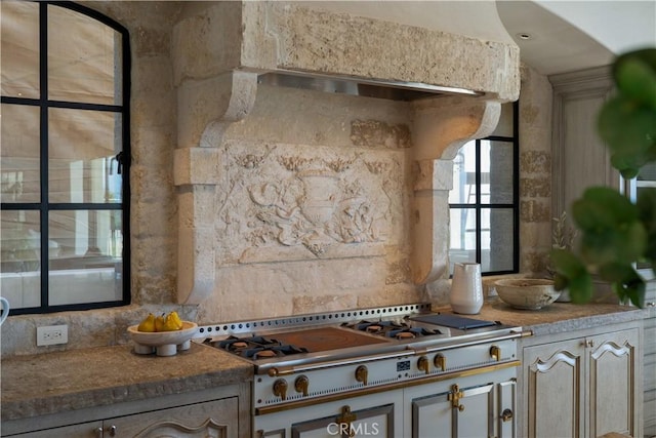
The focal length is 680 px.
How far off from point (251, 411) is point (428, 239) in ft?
5.41

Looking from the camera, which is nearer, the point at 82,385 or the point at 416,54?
the point at 82,385

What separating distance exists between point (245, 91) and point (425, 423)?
1680mm

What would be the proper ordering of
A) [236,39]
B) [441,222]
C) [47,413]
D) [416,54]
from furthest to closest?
[441,222] > [416,54] > [236,39] > [47,413]

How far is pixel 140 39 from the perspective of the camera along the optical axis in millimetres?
3043

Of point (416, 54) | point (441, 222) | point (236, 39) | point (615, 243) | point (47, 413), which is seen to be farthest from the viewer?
point (441, 222)

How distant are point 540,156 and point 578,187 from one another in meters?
0.32

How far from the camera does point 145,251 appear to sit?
10.0 ft

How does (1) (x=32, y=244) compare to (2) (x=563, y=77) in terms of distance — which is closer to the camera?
(1) (x=32, y=244)

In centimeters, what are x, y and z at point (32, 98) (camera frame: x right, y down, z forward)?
(-124, -50, 283)

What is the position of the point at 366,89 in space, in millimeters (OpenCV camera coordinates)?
(203, -684, 3576)

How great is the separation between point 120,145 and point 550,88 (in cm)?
300

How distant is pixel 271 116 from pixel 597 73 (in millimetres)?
2226

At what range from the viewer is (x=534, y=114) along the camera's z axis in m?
4.59

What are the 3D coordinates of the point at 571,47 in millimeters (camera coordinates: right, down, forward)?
(1465, -1030, 4066)

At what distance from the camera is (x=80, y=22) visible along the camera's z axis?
2.93 m

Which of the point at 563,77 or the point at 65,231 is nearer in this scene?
the point at 65,231

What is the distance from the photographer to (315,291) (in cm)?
359

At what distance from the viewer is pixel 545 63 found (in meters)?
4.39

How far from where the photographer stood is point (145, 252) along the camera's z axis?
120 inches

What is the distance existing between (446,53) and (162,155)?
1.46 m

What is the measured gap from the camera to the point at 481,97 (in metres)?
3.58

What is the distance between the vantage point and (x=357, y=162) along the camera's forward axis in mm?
3746
